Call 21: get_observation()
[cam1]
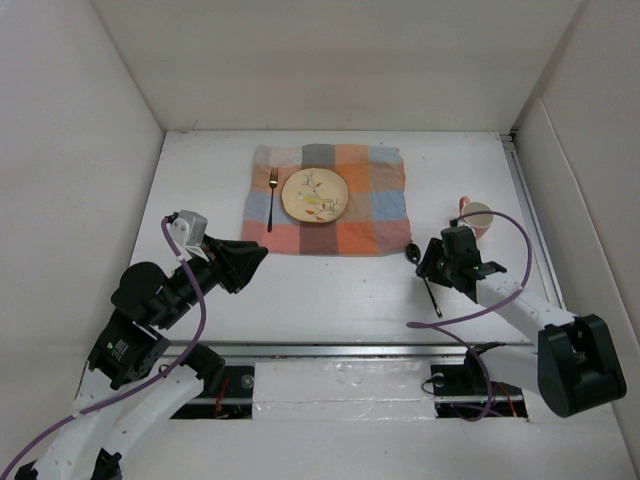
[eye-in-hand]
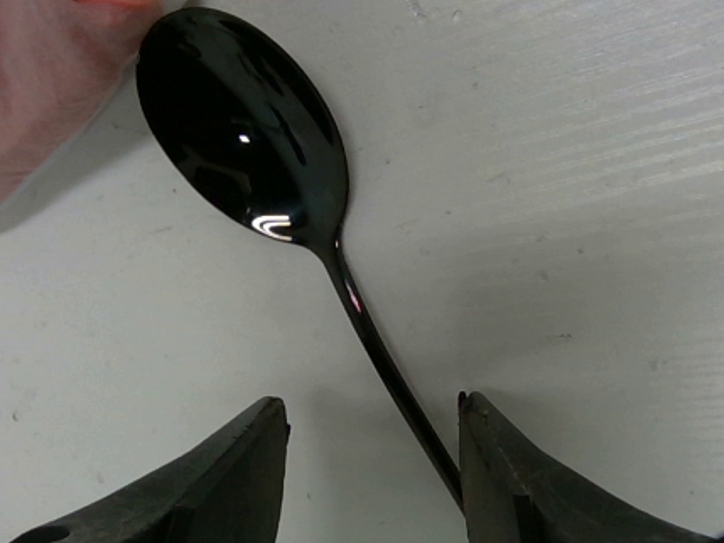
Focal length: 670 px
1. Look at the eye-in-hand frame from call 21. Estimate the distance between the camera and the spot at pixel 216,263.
16.9 centimetres, roughly.
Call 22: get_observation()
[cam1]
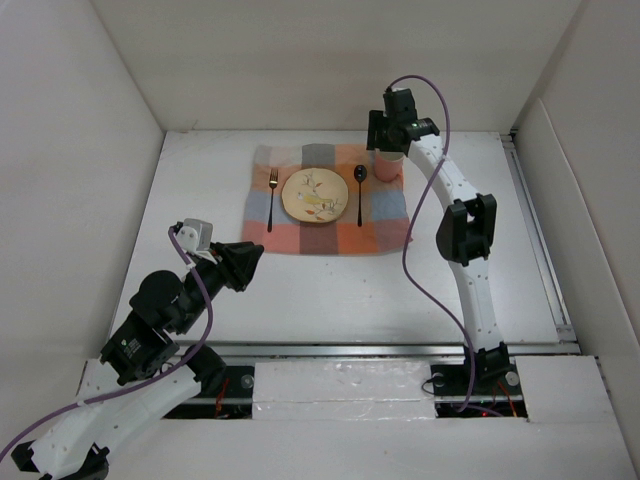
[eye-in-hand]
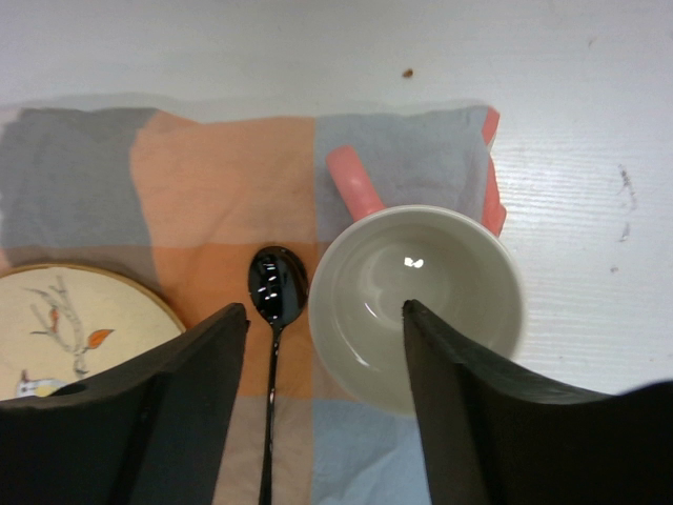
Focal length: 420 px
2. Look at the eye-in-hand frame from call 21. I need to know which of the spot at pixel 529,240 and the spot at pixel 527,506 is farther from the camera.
The spot at pixel 529,240 is deeper.
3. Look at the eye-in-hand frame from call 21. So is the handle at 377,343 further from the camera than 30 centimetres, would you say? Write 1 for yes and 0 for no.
0
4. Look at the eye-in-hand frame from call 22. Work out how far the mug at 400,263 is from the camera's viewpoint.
19.6 centimetres, roughly.
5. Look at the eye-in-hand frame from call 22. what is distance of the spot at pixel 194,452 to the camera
The spot at pixel 194,452 sits about 9.2 centimetres away.
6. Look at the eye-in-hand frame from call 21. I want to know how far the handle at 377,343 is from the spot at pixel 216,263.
Somewhere around 4.6 centimetres.
